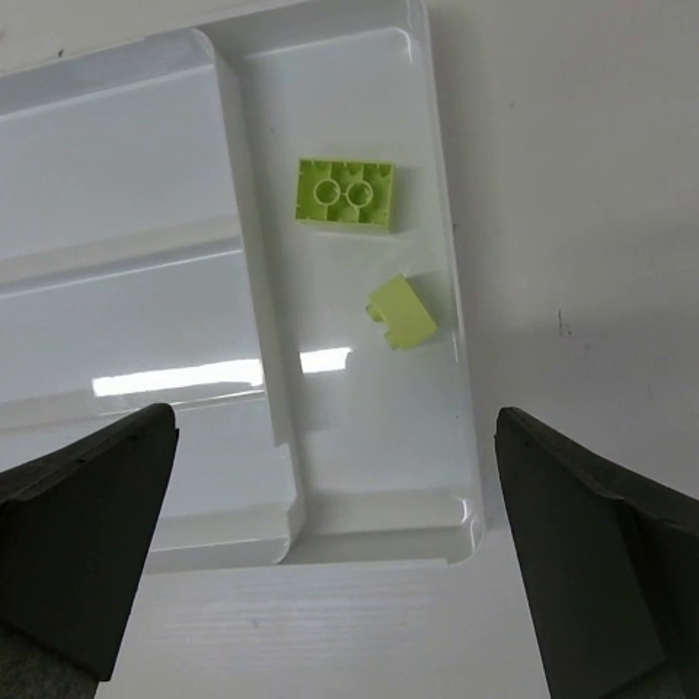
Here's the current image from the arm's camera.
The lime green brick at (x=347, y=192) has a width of 0.030 meters.
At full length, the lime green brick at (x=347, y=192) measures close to 0.048 meters.
